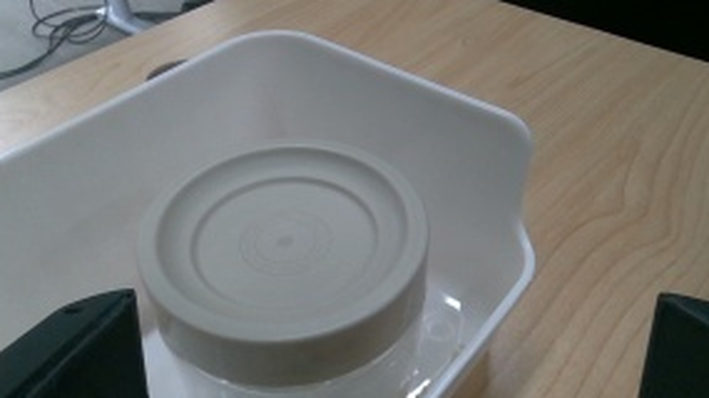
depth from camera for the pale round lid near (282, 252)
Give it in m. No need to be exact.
About 0.15 metres
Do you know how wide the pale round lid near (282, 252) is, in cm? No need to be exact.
About 7 centimetres
